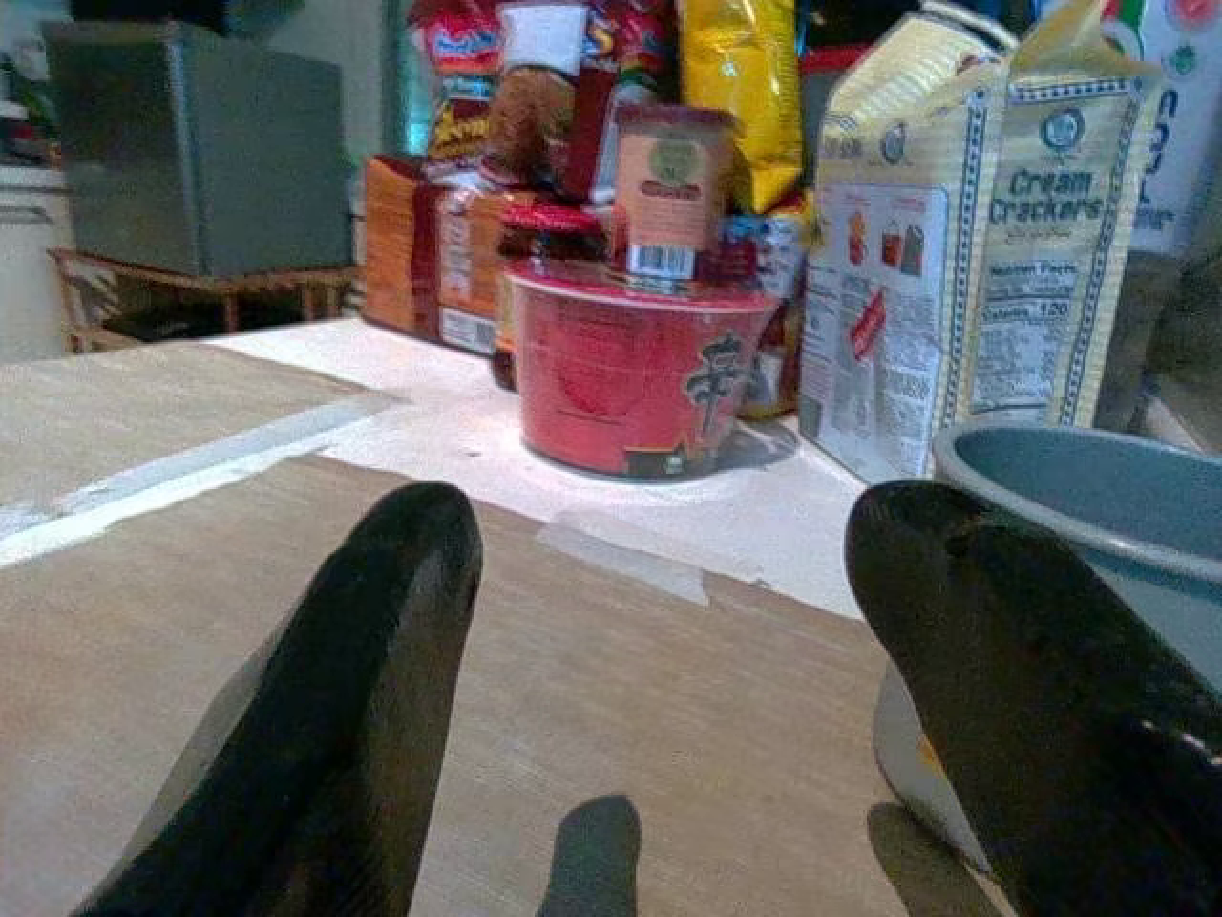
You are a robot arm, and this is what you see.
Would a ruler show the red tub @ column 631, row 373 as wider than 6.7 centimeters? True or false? True
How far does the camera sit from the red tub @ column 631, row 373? 330 millimeters or so.
